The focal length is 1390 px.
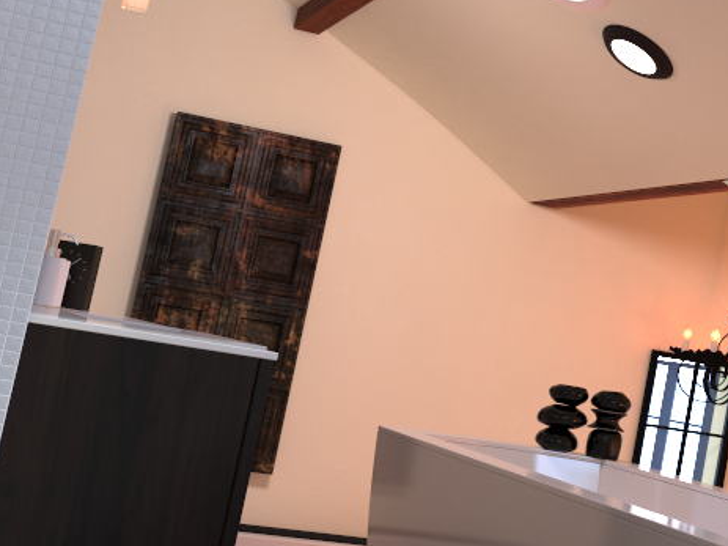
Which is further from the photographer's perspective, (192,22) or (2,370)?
(192,22)

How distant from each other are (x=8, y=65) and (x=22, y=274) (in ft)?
0.85

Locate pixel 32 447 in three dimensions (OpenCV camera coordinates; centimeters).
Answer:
(-46, 24, 200)

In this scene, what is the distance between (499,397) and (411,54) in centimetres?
147

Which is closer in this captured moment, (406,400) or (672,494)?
(672,494)

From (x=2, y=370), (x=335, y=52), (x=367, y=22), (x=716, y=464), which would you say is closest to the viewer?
(x=2, y=370)

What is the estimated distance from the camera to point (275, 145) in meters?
5.33

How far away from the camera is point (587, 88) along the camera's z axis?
4358 mm

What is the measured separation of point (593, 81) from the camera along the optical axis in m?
4.28

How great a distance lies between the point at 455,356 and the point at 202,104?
4.63ft

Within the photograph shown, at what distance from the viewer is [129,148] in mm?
5240

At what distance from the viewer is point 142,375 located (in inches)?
80.4

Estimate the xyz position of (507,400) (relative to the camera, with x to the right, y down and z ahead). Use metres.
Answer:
(0.58, 0.52, 5.67)

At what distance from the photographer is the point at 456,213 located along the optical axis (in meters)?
5.60

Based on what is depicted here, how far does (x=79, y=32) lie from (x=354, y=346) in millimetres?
3767

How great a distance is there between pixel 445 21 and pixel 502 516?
2037 millimetres

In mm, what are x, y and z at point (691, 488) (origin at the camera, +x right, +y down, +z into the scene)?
(875, 576, 3701)

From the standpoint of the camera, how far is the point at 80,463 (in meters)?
2.02

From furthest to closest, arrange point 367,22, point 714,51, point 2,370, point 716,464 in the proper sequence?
1. point 716,464
2. point 367,22
3. point 714,51
4. point 2,370

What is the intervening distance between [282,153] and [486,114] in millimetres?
800

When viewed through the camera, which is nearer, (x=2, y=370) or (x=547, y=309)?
(x=2, y=370)

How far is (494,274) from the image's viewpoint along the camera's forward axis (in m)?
5.65

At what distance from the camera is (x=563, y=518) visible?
2.84m
